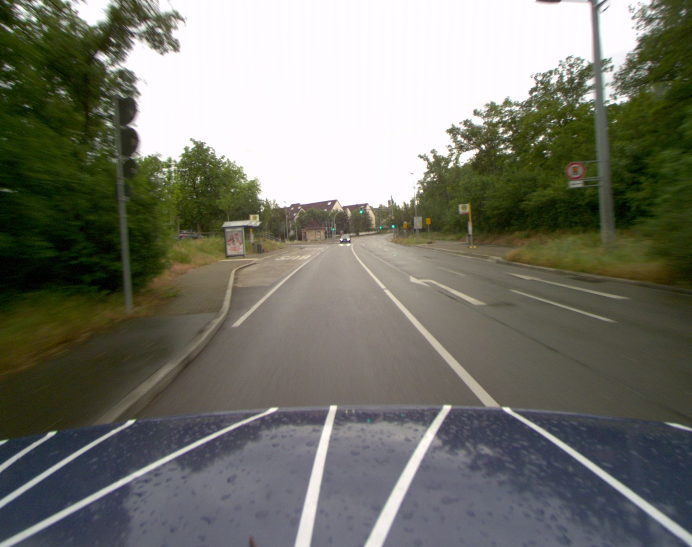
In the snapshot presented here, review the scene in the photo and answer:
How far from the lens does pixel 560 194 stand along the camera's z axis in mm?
21105

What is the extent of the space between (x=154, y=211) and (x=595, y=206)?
74.7 feet

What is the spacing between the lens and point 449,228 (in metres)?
48.2

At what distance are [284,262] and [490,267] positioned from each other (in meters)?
11.8

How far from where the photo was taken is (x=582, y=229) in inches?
824

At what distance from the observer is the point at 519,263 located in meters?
13.9

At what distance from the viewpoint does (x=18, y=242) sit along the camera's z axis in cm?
565

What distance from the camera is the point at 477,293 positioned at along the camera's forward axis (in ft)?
29.5

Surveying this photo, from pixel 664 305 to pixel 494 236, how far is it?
22.0 meters

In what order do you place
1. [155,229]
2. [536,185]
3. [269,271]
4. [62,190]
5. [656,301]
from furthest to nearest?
[536,185] → [269,271] → [656,301] → [155,229] → [62,190]

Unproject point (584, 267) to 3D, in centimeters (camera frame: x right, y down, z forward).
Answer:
(721, -23, 1055)

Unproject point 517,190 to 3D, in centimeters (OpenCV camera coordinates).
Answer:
(1320, -650, 2610)

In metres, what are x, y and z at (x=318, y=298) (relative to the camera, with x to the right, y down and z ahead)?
(-0.76, 0.63, 9.10)

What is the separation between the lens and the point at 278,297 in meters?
9.50

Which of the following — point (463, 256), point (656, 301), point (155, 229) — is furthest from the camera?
point (463, 256)

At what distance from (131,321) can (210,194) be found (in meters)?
30.3

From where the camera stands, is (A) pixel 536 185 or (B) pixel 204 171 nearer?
(A) pixel 536 185

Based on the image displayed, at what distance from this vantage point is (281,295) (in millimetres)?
9675

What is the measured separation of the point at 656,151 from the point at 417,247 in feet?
58.3

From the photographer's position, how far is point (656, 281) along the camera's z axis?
8.30 meters

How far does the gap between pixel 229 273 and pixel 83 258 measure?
8.54m

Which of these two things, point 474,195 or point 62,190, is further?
point 474,195

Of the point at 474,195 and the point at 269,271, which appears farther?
the point at 474,195
